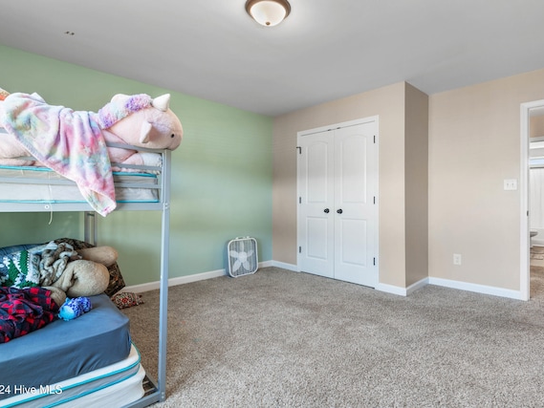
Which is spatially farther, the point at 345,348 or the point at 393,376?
the point at 345,348

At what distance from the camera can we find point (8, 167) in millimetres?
1387

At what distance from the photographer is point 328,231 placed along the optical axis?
4052 mm

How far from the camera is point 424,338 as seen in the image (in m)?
2.24

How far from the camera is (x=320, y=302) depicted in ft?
10.1

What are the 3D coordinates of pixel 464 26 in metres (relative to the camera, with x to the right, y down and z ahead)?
(1.39, -1.29, 2.23)

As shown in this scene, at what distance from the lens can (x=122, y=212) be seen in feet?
10.7

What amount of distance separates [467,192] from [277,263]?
2664mm

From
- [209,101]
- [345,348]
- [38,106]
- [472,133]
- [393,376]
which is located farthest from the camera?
[209,101]

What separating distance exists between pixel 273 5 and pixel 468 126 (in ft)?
8.63

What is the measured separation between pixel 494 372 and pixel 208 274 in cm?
308

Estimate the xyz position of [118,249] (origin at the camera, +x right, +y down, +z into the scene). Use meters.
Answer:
(-1.58, 0.47, 3.29)

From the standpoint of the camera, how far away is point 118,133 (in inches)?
61.6

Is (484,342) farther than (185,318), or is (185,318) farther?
(185,318)

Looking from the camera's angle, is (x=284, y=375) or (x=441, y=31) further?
(x=441, y=31)

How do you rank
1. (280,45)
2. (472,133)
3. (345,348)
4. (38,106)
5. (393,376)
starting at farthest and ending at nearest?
(472,133) → (280,45) → (345,348) → (393,376) → (38,106)

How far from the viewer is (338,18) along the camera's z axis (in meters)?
2.17

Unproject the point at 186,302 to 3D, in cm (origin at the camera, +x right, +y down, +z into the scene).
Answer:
(-83, 96, 310)

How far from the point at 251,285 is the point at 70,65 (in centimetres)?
288

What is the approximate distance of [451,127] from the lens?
3532 millimetres

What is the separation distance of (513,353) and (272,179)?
3472mm

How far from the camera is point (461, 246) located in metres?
3.47

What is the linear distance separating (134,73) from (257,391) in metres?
3.03
